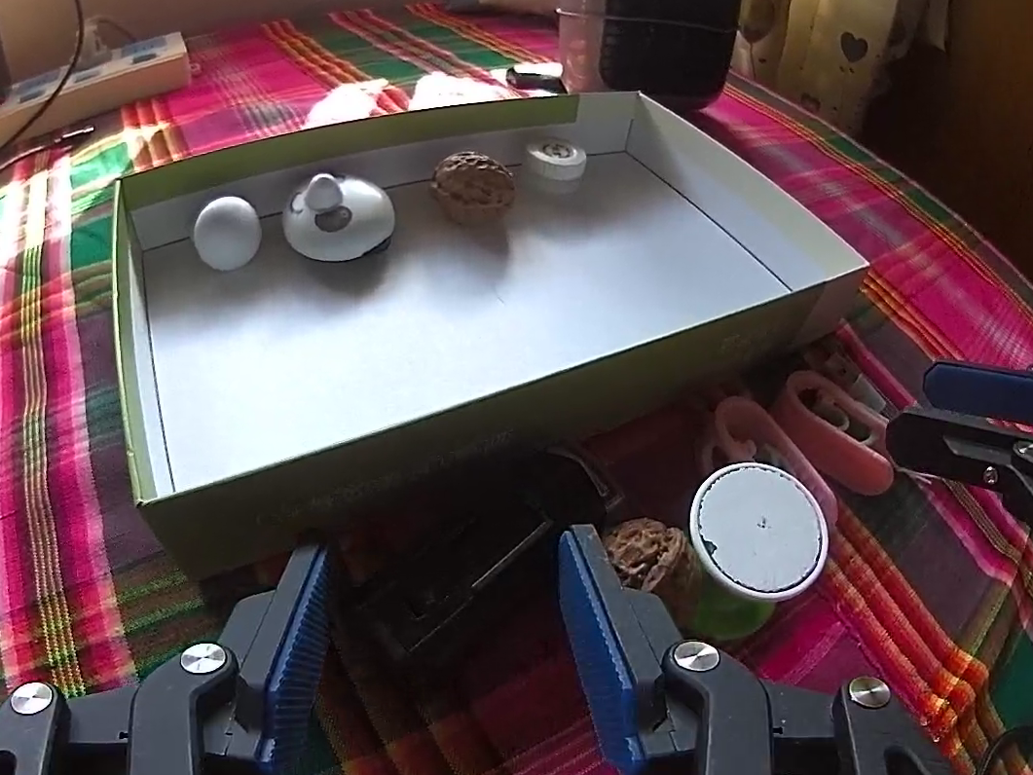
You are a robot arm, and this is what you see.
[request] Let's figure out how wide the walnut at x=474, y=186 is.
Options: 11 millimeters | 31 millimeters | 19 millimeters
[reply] 31 millimeters
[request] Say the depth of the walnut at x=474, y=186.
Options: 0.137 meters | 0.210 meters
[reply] 0.210 meters
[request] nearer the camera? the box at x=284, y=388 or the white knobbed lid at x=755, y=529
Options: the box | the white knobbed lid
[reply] the white knobbed lid
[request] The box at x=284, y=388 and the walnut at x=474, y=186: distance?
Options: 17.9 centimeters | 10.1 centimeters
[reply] 10.1 centimeters
